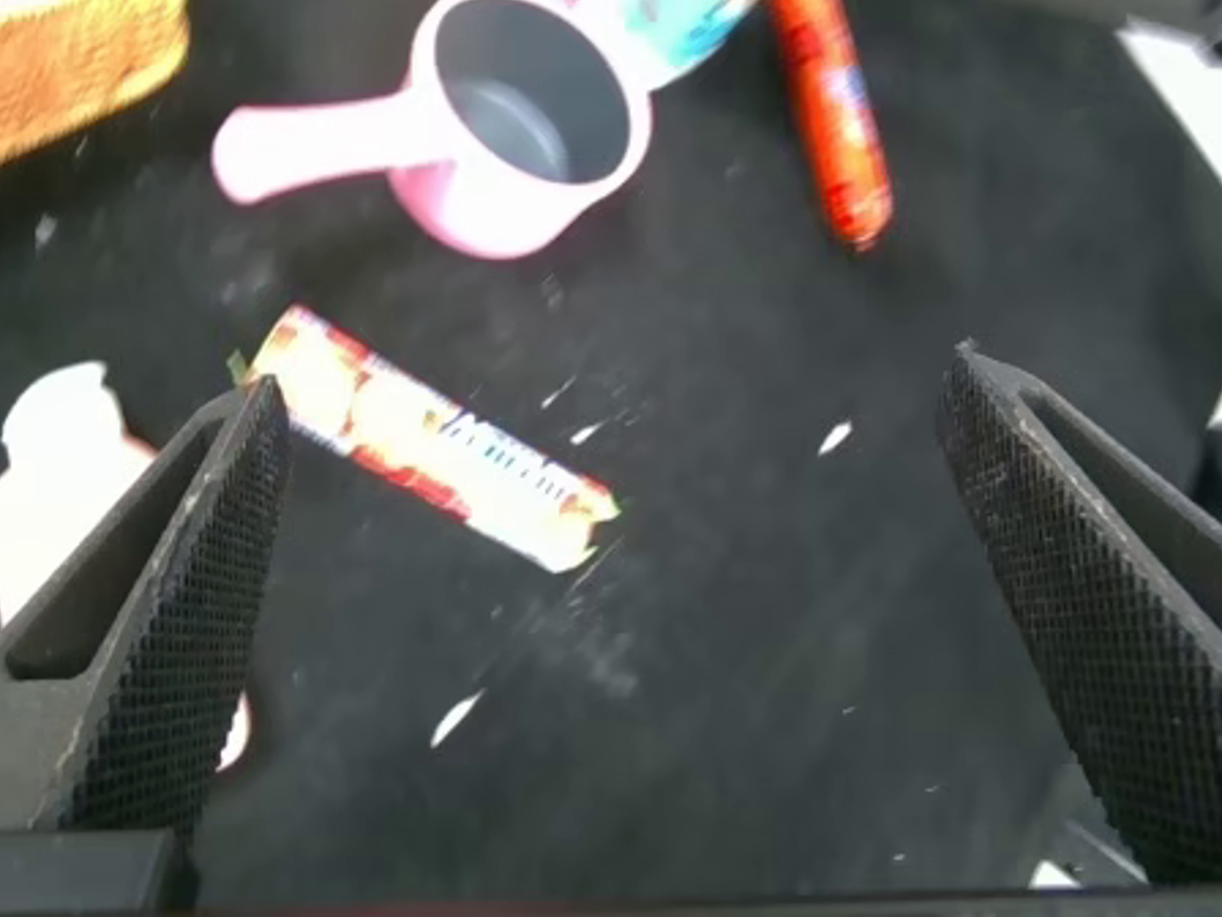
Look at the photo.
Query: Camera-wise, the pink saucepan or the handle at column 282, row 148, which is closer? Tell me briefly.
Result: The handle is nearer the lens.
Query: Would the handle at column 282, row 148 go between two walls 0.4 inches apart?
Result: No.
